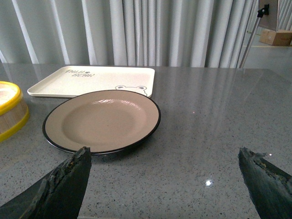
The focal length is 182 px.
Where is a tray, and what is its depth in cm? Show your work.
Location: (93, 80)
Opposite edges: (39, 81), (153, 81)
Apparent size = 153 − 39 = 114 px
True size ≈ 37.5 cm
Depth = focal length × true size ÷ apparent size = 182 × 37.5 ÷ 114 = 59.9 cm
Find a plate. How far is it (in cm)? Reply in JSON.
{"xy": [103, 121], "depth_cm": 38.5}
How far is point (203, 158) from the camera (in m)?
0.320
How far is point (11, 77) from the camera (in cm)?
67.6
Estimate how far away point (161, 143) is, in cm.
35.5
